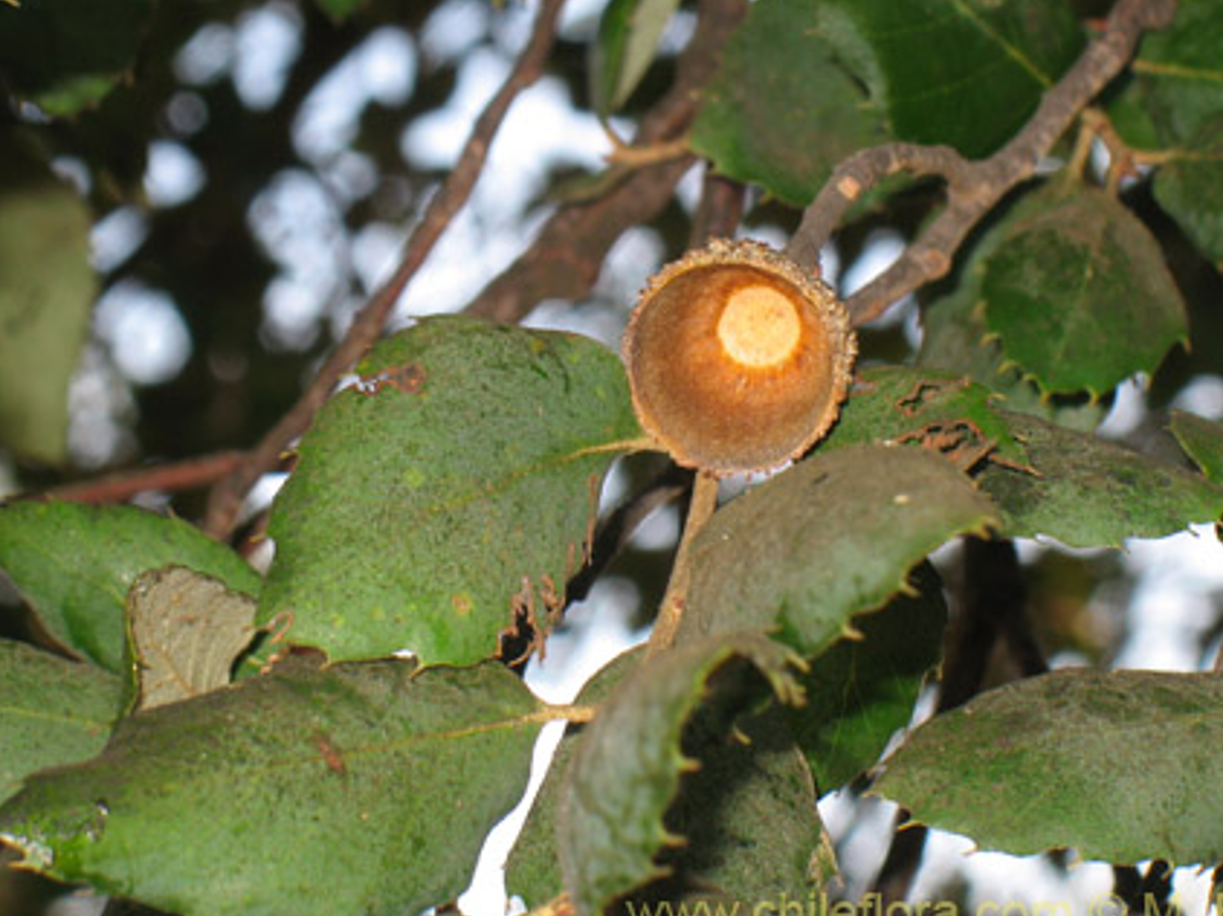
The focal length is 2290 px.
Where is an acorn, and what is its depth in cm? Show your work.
Position in the image: (737, 357)
Edge pixels: (694, 468), (781, 253)
Size in pixels = √((781 - 694)² + (468 - 253)²) = 232 px
Real size ≈ 1.7 cm
Depth = focal length × real size / size in pixels = 2290 × 1.7 / 232 = 16.8 cm
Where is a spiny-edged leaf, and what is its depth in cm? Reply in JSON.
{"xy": [1105, 763], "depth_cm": 16.8}
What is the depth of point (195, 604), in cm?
17.7
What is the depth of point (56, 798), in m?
0.15
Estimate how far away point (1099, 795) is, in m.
0.17
